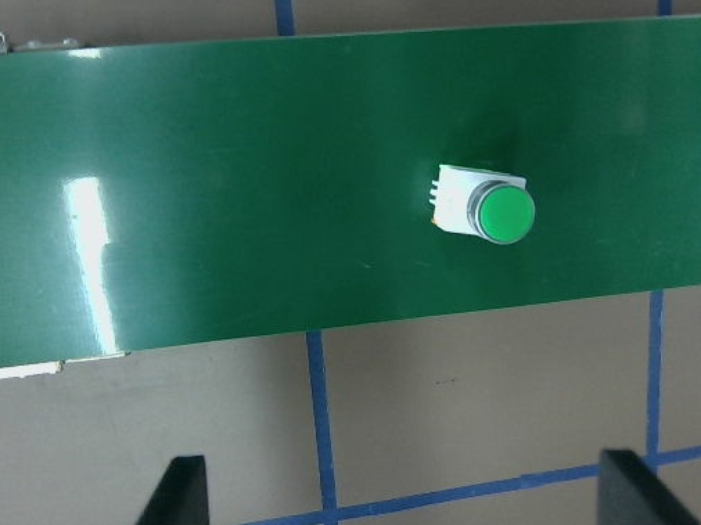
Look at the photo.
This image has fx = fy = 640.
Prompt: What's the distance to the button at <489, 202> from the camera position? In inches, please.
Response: 11.7 inches

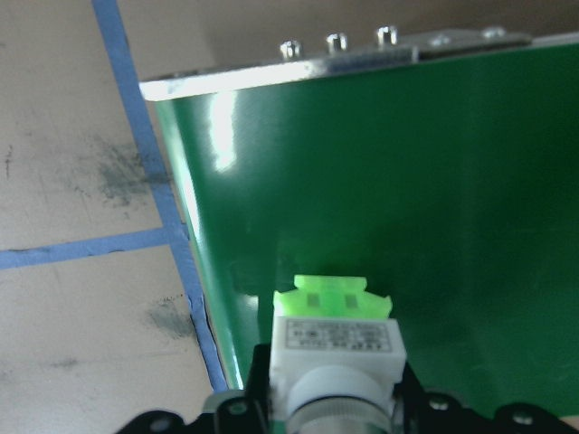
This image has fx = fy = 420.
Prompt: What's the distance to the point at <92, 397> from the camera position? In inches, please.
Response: 10.6 inches

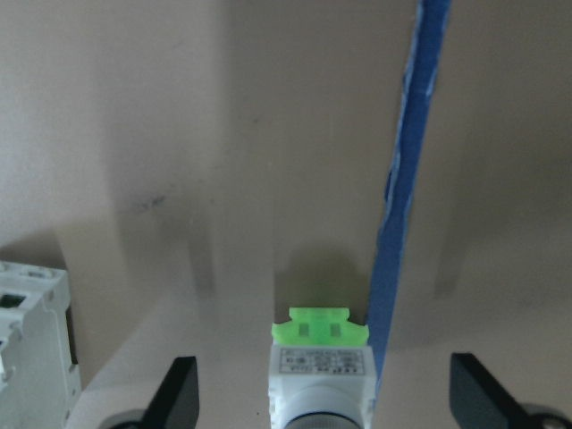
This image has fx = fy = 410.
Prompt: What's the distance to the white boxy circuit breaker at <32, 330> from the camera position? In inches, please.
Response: 5.6 inches

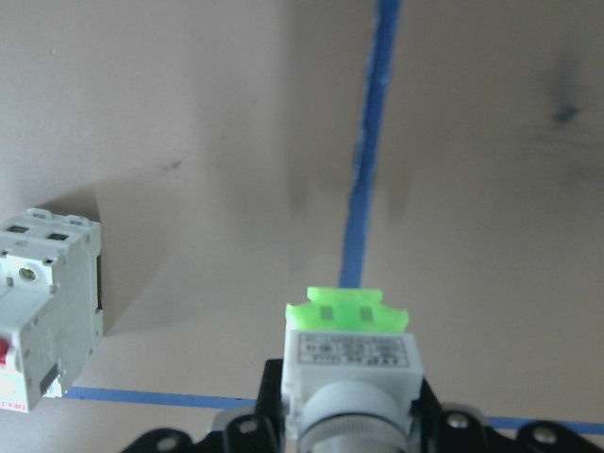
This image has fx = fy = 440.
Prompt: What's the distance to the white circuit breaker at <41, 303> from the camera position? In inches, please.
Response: 6.9 inches

